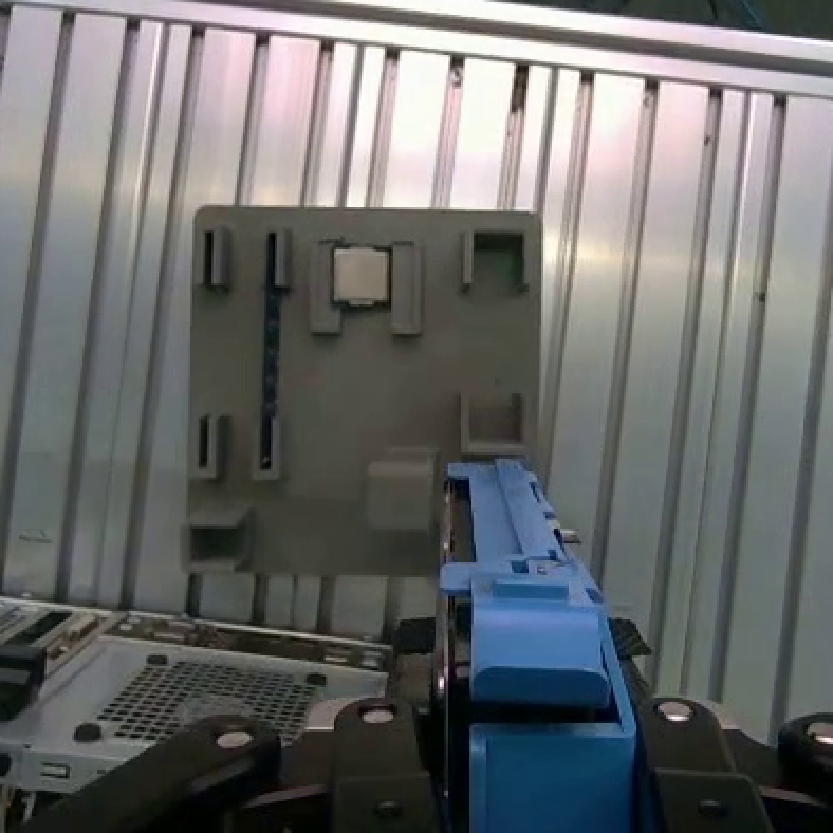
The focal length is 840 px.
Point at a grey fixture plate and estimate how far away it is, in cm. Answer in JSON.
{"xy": [366, 387], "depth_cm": 49.8}
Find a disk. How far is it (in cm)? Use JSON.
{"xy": [504, 538], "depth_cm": 16.7}
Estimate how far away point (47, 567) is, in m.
0.503
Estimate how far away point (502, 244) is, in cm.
49.0
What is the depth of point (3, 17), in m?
0.517
